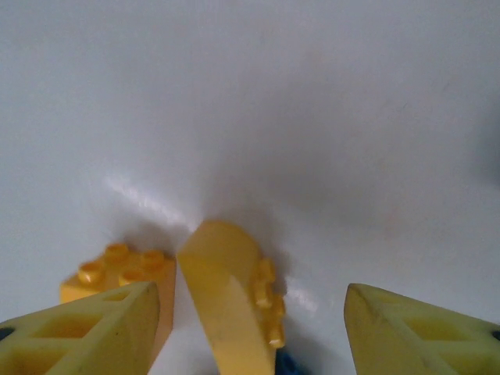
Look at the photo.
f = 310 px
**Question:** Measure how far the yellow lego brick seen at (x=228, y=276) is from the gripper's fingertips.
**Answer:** 0.010 metres

